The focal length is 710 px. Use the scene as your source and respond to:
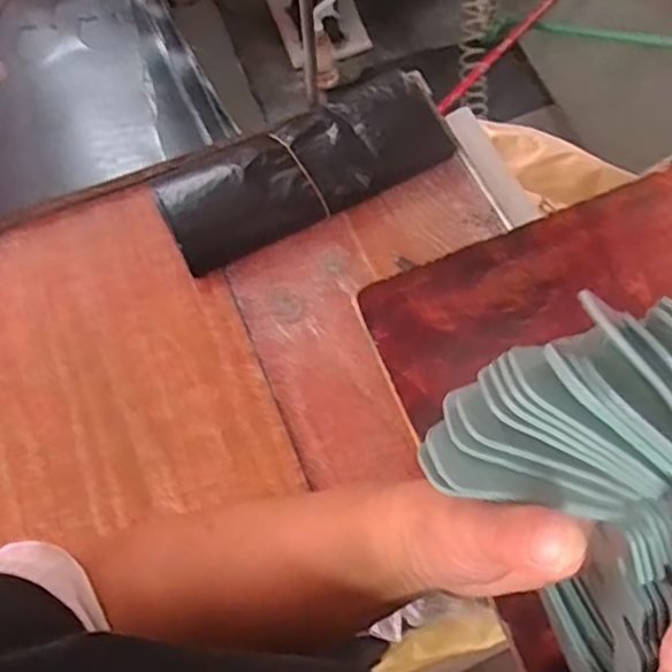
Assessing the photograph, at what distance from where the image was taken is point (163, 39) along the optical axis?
1437 mm

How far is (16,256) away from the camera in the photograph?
0.760 meters

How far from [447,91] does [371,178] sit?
0.979m

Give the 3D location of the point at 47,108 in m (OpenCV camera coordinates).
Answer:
(-0.548, -0.432, 1.357)

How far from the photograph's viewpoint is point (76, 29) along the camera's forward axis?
1416 mm

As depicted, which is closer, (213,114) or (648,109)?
(213,114)

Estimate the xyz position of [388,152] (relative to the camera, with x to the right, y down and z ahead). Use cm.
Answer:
(5.5, -19.2, 74.7)

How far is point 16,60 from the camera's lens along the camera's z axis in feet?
4.567

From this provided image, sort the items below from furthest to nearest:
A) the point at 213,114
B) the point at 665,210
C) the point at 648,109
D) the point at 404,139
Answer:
the point at 648,109 → the point at 213,114 → the point at 404,139 → the point at 665,210

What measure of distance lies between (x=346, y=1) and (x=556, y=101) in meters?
0.556

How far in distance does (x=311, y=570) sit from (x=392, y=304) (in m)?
0.215

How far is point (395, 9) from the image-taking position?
6.213 ft

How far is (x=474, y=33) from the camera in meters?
1.661

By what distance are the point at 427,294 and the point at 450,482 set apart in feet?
0.865

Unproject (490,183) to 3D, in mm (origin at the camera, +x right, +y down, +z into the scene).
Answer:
(166, -164, 765)

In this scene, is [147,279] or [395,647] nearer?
[147,279]

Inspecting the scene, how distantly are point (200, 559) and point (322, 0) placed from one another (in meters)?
1.532

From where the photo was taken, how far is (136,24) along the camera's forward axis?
56.70 inches

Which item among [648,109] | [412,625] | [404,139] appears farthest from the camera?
[648,109]

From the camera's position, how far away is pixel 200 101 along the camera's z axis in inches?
54.75

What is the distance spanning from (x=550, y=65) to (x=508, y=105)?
15.0 cm

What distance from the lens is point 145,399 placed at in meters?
0.673

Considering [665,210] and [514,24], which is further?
[514,24]
